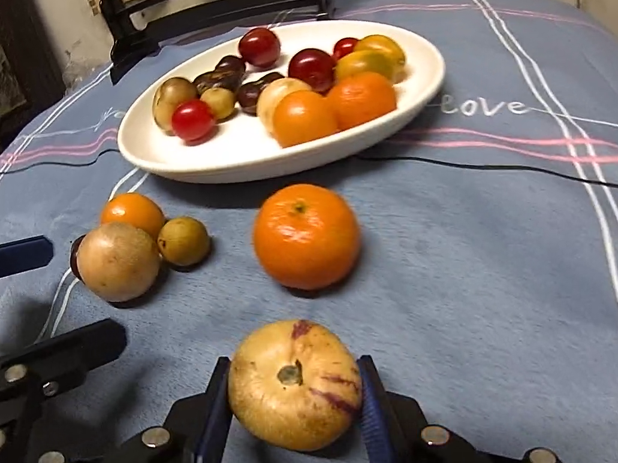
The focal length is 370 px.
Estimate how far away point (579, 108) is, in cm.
19.1
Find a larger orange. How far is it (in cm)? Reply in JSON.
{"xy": [307, 243], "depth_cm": 14.0}
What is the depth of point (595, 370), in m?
0.105
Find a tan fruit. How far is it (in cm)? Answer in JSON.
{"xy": [294, 378], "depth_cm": 9.9}
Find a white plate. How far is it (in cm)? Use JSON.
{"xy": [250, 159], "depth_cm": 17.4}
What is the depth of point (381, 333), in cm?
14.1
